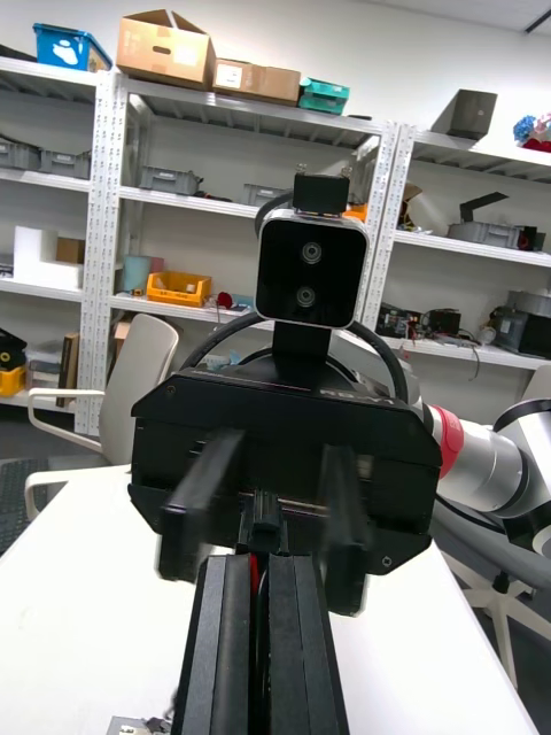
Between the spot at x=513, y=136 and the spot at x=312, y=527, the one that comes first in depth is the spot at x=312, y=527.
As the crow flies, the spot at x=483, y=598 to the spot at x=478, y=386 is 6.3 ft.
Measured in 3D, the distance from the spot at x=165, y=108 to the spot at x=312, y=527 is 9.7 ft.
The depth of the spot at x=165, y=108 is 8.6 ft.
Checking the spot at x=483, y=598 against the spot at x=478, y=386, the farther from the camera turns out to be the spot at x=478, y=386.
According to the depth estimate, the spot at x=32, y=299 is 9.4 ft from the camera.
